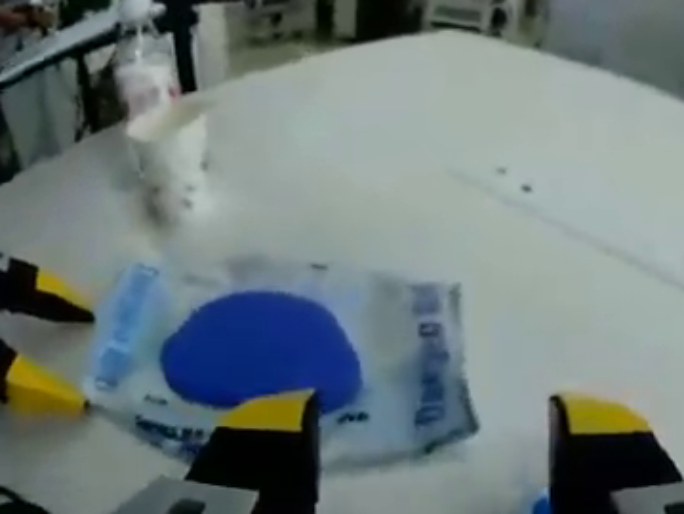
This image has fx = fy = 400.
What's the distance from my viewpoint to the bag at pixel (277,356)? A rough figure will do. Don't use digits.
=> eight inches
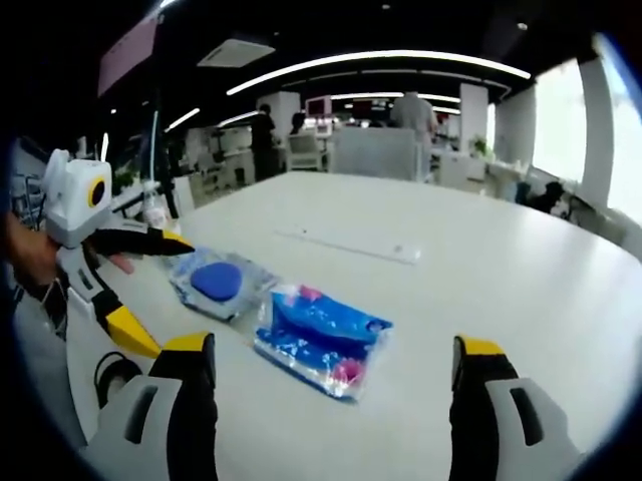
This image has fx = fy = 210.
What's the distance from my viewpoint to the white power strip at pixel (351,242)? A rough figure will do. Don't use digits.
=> sixteen inches
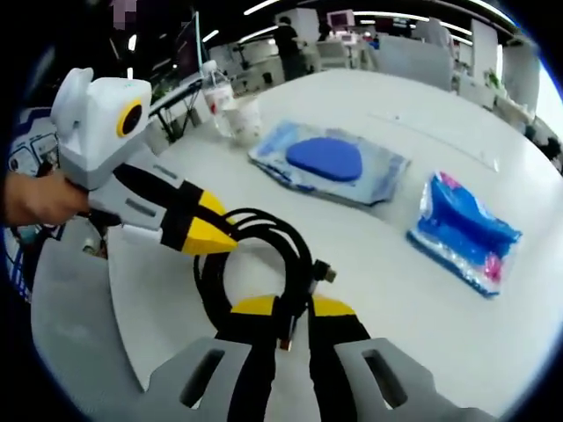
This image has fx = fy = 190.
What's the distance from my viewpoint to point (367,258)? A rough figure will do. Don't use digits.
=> six inches
